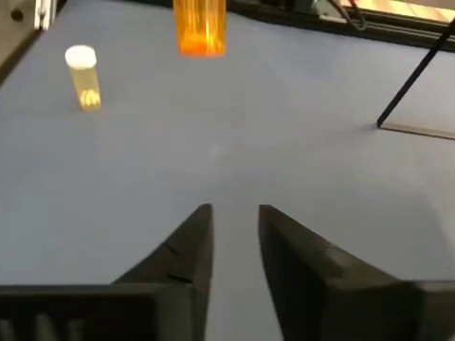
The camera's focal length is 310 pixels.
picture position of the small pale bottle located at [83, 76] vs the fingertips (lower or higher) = higher
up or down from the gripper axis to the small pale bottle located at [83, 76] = up
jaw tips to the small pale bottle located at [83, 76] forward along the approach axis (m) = 0.220
